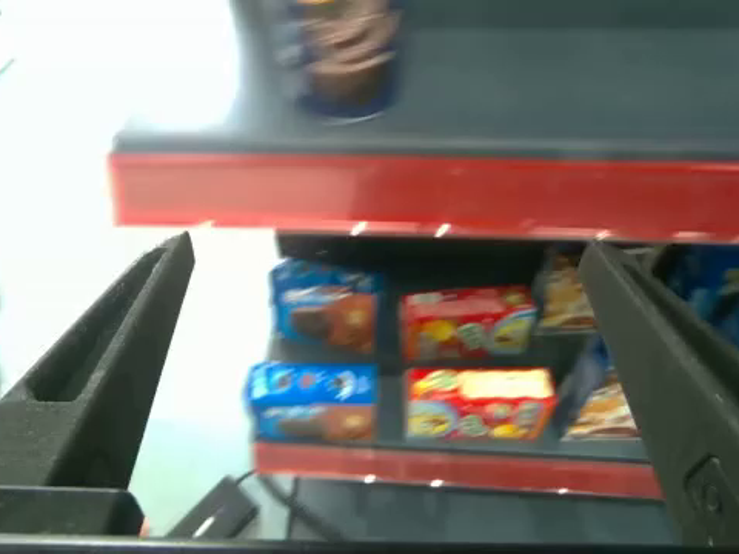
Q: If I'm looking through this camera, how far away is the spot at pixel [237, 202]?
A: 12.4 centimetres.
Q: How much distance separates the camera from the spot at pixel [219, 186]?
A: 12.2 centimetres.
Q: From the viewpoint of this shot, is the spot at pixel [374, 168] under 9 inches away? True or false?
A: True.
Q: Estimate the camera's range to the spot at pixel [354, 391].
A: 22.9 centimetres.
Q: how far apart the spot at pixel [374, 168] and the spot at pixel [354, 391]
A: 13.1 centimetres.
